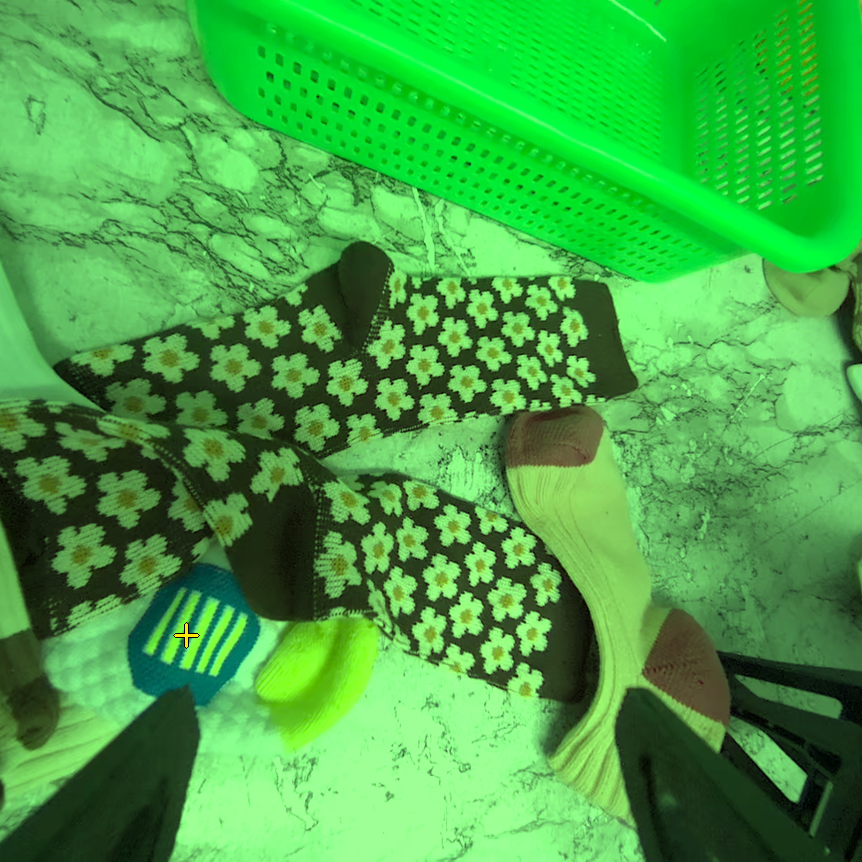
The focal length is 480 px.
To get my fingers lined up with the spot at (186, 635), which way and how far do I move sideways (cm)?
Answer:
Roughly 7.8 centimetres to the left for the spot at (186, 635).
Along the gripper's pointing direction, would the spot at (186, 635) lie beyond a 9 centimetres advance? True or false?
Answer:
False.
